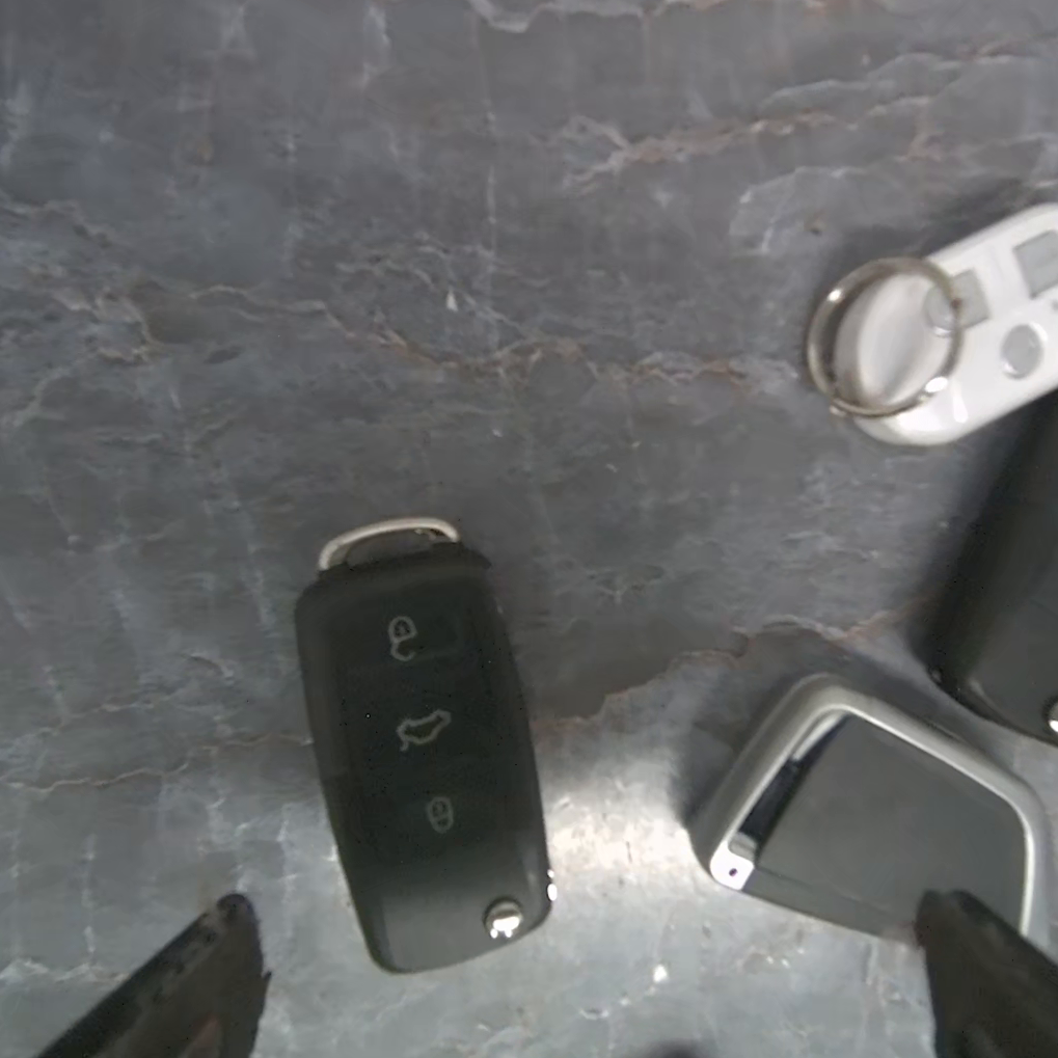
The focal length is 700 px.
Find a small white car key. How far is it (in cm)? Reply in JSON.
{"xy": [945, 337], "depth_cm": 12.0}
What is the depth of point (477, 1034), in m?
0.135
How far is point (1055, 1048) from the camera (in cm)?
6.8
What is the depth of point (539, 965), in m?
0.135
